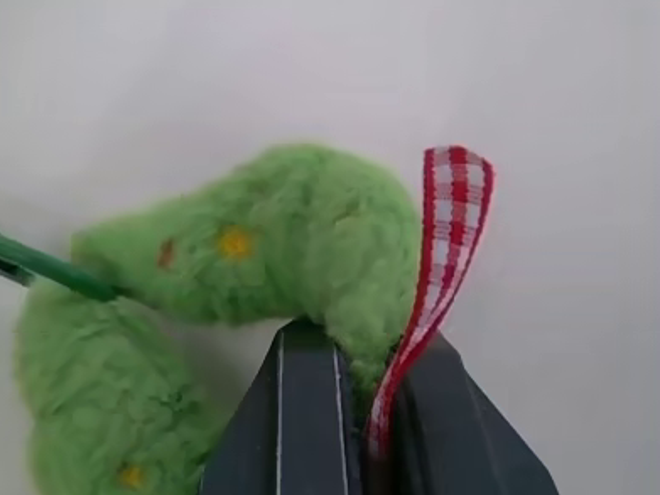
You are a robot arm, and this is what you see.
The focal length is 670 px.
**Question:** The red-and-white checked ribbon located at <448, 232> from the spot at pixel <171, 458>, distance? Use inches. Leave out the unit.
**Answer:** 1.7

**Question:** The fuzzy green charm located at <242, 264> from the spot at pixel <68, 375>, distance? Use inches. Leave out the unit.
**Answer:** 1.1

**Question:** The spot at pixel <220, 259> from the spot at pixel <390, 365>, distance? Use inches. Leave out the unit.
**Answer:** 1.2

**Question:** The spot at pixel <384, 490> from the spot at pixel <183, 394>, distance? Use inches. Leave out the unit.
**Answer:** 1.2

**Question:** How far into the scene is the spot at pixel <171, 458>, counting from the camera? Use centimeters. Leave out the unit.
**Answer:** 7.9

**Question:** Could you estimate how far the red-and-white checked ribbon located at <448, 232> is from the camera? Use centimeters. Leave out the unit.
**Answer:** 7.5

